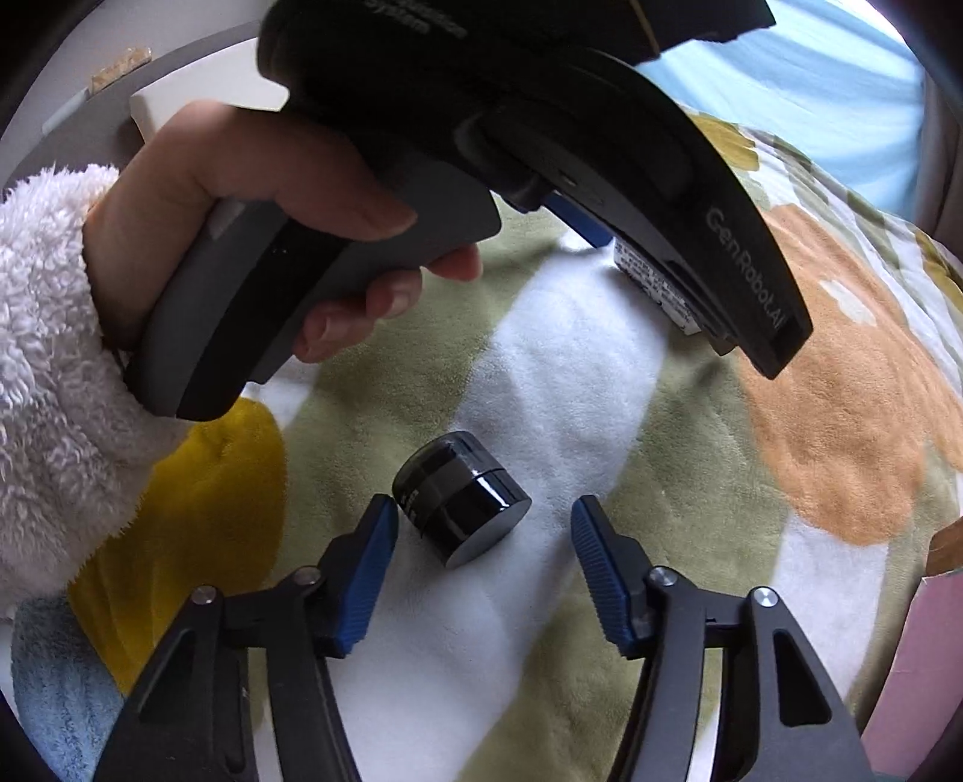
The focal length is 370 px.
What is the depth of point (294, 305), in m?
0.080
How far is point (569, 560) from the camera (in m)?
0.114
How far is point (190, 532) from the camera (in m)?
0.127
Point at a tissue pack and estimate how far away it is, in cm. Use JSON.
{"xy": [653, 283], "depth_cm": 14.8}
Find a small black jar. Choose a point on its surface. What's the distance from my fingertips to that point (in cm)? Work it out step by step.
Where the fingertips would meet: pixel (483, 513), depth ≈ 12.9 cm
Small black jar: pixel (461, 498), depth ≈ 10.3 cm
Ahead = object depth - fingertip depth = 10.3 - 12.9 = -2.6 cm
Right of the fingertips ≈ -0.7 cm
Down from the fingertips ≈ -1.2 cm
Distance = √(ahead² + right² + down²) = √((-2.6)² + (-0.7)² + (-1.2)²) = 2.9 cm
